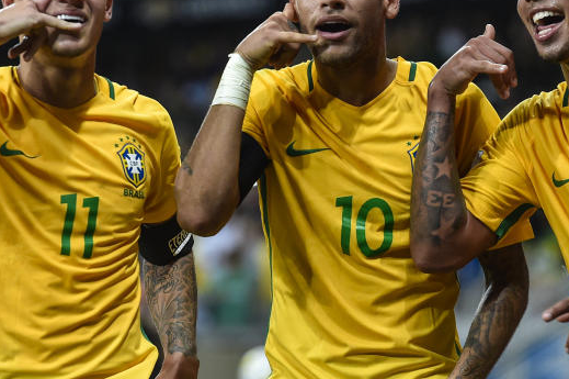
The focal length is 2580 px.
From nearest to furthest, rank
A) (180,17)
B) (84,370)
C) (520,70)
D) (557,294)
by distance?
(84,370) < (557,294) < (520,70) < (180,17)

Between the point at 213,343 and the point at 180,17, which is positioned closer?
the point at 213,343

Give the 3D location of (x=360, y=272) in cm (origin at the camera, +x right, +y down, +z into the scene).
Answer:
(23, 25, 785)

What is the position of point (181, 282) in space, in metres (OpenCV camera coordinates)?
(-0.35, 0.32, 8.83)

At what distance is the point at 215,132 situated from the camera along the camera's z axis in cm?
773

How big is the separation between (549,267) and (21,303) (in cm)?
1772

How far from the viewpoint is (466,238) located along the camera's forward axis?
767cm

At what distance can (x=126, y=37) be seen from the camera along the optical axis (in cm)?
4528

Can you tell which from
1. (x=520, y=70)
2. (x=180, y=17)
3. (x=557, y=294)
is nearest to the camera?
(x=557, y=294)

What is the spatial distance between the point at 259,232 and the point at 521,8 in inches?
856

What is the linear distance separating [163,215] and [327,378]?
111 cm

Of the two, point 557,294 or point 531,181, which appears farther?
point 557,294

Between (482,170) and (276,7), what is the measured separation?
32208mm

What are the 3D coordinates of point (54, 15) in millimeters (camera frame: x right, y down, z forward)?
(-701, -527, 7900)

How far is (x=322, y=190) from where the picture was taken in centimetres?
802

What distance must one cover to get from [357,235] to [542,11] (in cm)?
88

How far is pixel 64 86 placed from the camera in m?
8.10

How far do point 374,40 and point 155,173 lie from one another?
0.85 m

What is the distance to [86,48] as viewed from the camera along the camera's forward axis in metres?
7.95

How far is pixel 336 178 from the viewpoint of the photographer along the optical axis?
26.3 ft

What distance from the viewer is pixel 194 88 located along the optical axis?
137ft

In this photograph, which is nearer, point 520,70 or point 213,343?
point 213,343

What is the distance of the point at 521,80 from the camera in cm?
3443
